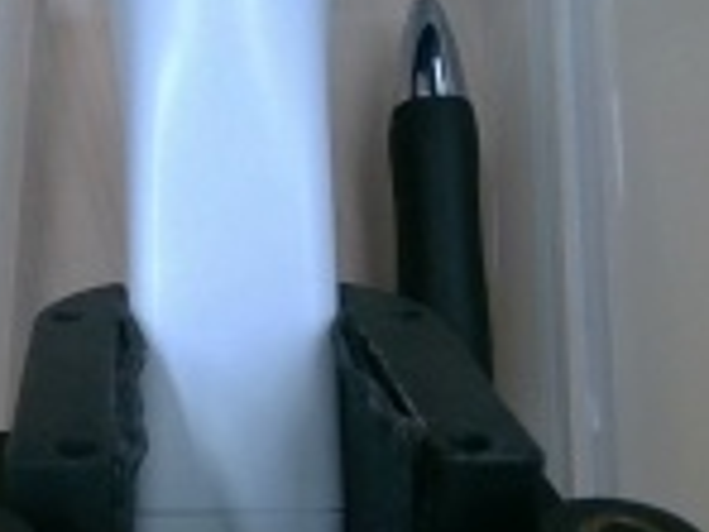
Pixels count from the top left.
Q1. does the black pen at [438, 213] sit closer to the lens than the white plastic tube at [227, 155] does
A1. No.

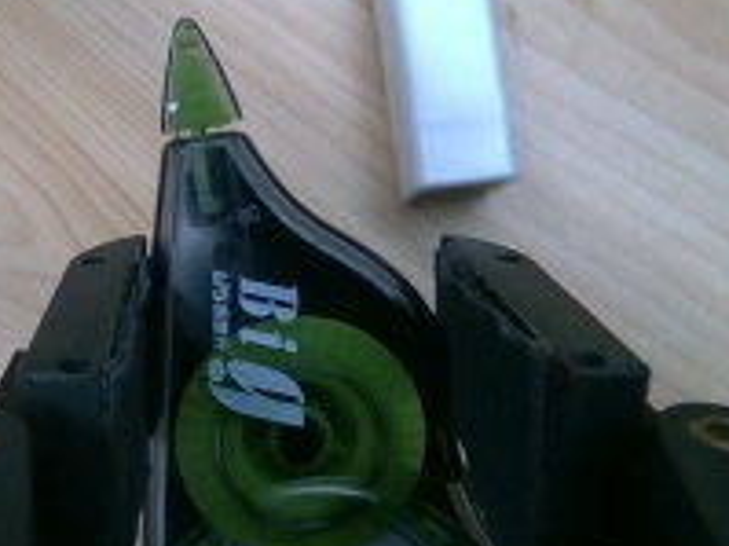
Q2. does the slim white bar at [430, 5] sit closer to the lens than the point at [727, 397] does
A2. Yes.

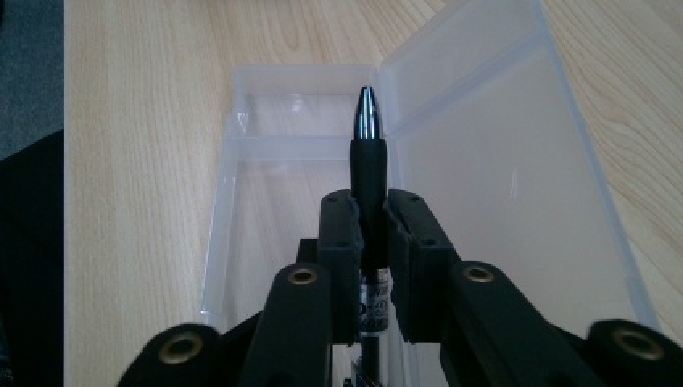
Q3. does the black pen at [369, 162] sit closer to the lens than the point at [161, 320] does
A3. Yes.

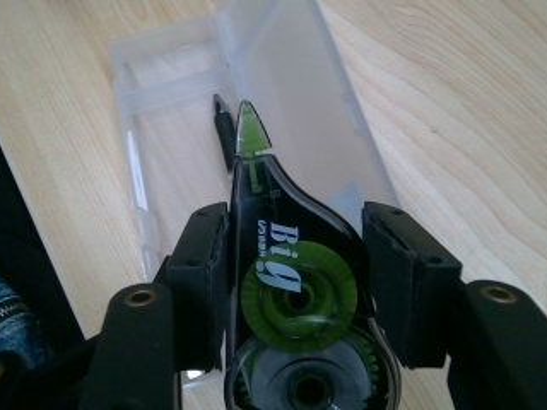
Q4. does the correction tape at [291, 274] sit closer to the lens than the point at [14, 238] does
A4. Yes.

